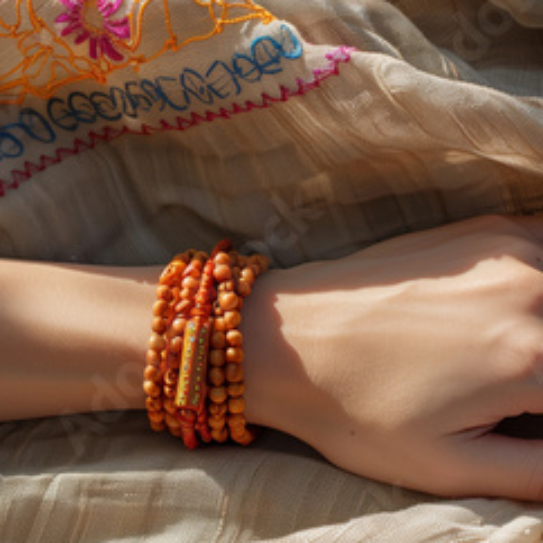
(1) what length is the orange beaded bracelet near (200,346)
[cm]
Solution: 6.8
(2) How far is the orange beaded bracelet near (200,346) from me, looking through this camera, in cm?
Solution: 51.5
